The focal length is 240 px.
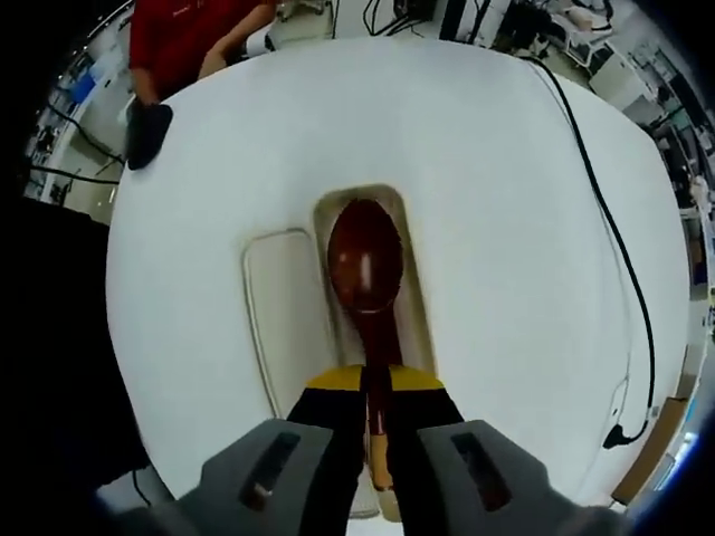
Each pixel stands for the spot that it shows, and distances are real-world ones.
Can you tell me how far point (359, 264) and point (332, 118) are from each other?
4.79 inches

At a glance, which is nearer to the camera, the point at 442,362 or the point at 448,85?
the point at 442,362

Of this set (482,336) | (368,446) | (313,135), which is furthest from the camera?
(313,135)

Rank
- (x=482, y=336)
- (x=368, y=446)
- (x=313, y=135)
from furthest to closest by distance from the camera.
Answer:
(x=313, y=135) > (x=482, y=336) > (x=368, y=446)

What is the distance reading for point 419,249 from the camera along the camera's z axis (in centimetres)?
14.3

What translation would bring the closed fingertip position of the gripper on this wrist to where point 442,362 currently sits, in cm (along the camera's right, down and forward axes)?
(3.5, 0.7, 0.5)

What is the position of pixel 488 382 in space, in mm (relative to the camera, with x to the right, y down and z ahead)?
(81, 82, 130)

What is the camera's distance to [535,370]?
5.13 inches

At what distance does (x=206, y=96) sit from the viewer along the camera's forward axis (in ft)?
0.559

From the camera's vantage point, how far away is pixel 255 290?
0.139 meters

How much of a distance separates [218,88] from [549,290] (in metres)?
0.379

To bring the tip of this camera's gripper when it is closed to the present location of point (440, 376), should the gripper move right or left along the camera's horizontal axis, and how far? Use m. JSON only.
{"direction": "right", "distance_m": 0.034}

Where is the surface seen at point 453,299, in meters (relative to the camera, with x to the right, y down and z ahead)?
(0.052, 0.023, 0.139)

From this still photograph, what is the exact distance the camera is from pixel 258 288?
139 millimetres

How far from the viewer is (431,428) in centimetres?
5.6

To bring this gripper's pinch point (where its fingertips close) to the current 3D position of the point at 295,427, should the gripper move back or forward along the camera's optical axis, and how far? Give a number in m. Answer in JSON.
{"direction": "back", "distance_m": 0.072}

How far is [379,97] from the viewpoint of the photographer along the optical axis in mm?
163

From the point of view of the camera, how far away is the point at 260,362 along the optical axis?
0.434 ft

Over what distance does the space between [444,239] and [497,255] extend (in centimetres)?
4.1

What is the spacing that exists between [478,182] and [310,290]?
138mm

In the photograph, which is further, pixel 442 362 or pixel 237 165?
pixel 237 165

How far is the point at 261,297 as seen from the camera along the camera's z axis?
0.453ft

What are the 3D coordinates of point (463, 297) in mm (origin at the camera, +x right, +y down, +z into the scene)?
(59, 22, 139)

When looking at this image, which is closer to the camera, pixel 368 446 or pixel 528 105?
pixel 368 446

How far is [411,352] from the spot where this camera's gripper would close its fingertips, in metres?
0.014

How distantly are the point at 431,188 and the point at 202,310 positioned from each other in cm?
18.4

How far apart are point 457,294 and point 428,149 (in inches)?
4.12
